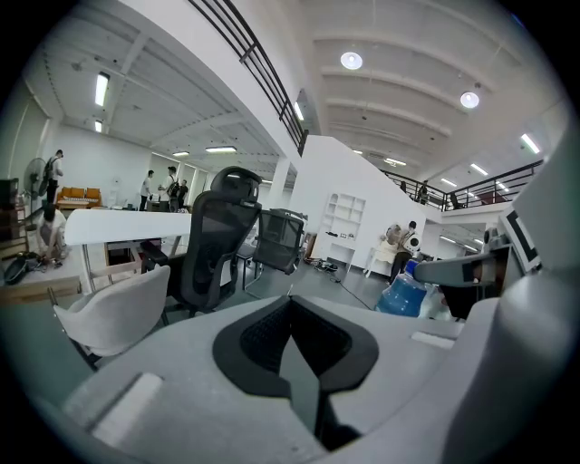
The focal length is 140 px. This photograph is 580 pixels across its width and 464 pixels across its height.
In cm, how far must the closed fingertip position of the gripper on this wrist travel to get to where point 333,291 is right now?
224.3

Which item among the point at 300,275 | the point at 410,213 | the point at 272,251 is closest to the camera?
the point at 272,251

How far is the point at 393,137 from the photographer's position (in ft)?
13.476

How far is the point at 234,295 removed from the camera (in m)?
1.355

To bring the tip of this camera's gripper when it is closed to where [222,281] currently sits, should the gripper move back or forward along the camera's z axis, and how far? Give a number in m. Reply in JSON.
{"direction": "forward", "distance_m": 0.627}

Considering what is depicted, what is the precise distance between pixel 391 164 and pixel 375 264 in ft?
15.947

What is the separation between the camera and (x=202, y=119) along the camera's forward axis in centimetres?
216.6

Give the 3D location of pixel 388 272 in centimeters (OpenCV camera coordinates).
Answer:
(272.7, 117.9, 316.4)

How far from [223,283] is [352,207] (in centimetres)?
349.5

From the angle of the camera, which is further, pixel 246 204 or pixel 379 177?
pixel 379 177

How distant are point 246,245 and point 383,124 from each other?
6.371 m

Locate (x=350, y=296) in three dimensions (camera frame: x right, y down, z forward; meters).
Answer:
(0.982, 1.075, 1.937)

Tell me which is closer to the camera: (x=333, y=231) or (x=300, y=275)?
(x=300, y=275)

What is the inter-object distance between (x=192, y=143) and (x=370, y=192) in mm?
5393

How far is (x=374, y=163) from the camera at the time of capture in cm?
525.4

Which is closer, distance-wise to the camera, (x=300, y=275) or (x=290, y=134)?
(x=300, y=275)

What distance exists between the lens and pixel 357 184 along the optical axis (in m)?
3.365

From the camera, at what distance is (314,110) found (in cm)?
362.7

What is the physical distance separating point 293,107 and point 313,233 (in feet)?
10.884

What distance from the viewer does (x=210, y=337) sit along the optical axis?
51mm

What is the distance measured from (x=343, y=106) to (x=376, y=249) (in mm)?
5022

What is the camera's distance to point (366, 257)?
3.365 metres

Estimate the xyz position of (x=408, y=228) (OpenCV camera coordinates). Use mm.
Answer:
(3256, -11, 3024)

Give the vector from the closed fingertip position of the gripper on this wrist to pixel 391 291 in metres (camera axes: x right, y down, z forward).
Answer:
(0.146, 0.039, 0.055)

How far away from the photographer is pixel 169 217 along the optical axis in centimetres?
86.6

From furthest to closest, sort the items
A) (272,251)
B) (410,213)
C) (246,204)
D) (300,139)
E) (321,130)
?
(321,130) → (300,139) → (410,213) → (272,251) → (246,204)

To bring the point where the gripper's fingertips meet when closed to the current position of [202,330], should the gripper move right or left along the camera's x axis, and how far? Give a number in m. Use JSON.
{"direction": "left", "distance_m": 0.053}
